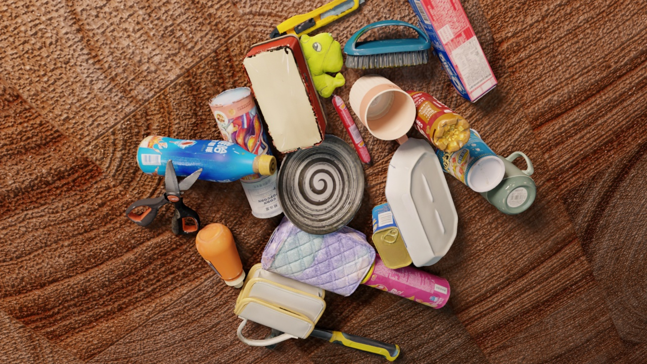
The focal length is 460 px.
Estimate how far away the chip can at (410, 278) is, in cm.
97.2
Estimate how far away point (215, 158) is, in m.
0.681
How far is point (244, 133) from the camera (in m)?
0.736
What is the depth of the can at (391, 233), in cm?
89.5
